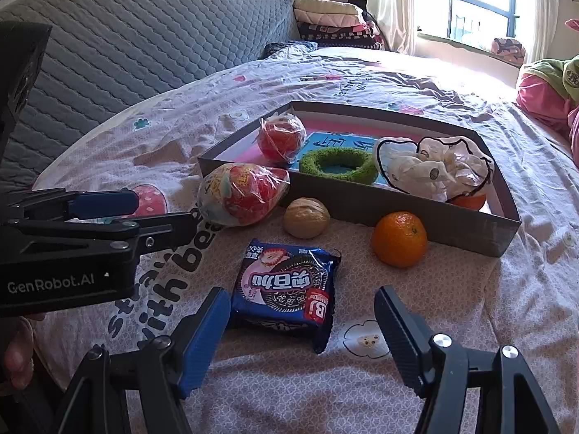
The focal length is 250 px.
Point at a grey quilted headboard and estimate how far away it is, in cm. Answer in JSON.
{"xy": [181, 39], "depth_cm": 66.5}
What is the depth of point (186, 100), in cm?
51.5
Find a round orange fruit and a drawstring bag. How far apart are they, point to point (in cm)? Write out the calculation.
Round orange fruit: pixel (399, 236), depth ≈ 15.7 cm
Drawstring bag: pixel (442, 169), depth ≈ 16.4 cm
Gap across the image ≈ 6.3 cm
Depth gap = 16.4 - 15.7 = 0.7 cm
Total distance = sqrt(gap across the image^2 + depth gap^2) = sqrt(6.3^2 + 0.7^2) = 6.3 cm
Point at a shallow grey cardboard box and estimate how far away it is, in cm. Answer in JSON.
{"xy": [451, 225], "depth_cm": 16.8}
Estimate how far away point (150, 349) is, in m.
0.065
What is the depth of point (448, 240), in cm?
17.8
